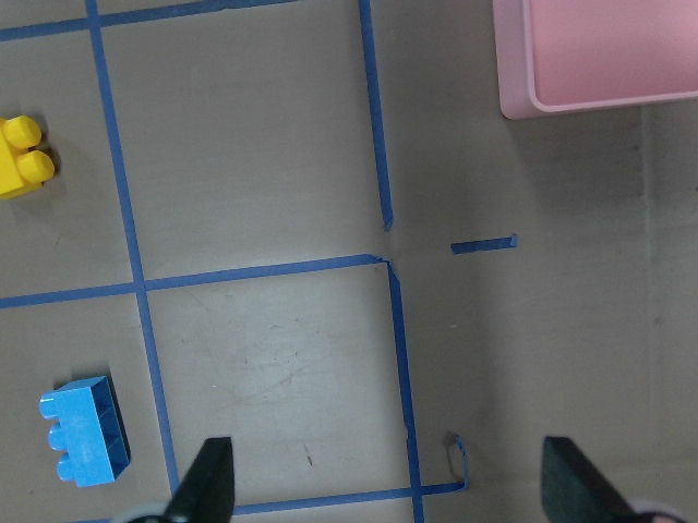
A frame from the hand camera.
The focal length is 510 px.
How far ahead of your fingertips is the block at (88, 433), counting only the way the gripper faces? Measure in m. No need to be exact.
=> 0.29
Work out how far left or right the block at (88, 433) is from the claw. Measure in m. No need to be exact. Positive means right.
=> -0.26
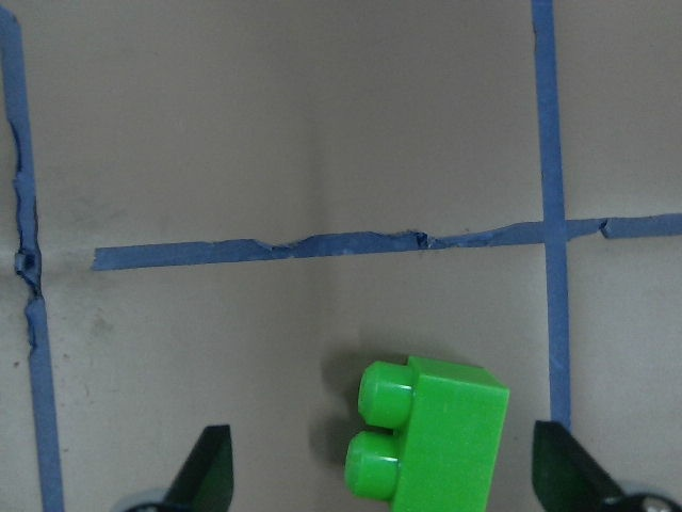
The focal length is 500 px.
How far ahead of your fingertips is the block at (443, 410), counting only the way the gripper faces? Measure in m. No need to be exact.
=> 0.04
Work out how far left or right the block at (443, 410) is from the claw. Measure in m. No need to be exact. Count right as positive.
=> 0.03
